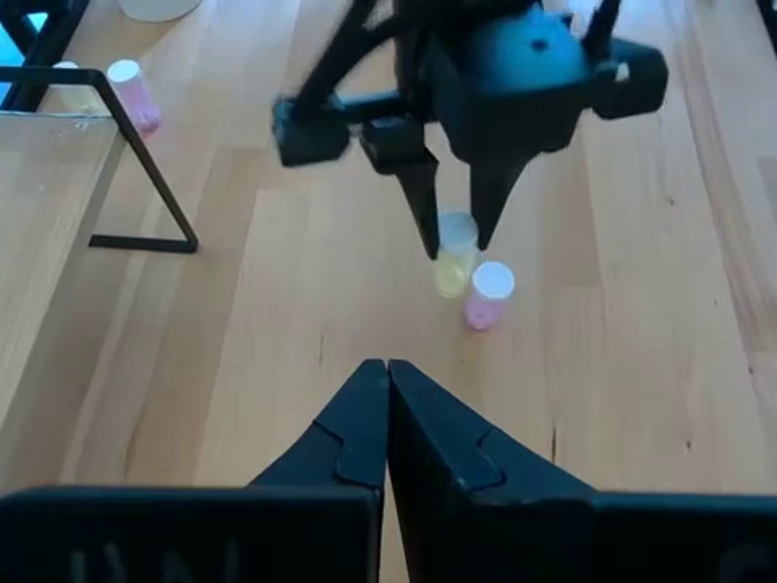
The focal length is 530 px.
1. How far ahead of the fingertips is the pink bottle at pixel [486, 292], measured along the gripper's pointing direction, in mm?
219 millimetres
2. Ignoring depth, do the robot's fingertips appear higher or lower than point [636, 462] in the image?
higher
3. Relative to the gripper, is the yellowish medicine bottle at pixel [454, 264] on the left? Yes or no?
no
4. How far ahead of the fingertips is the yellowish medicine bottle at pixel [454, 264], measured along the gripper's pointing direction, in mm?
210 millimetres
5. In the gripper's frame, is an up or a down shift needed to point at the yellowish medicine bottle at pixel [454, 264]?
down
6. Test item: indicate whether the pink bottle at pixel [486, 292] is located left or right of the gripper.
right
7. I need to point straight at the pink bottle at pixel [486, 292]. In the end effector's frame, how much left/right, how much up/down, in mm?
right: 83 millimetres and down: 56 millimetres
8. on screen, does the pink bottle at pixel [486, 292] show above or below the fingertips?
above
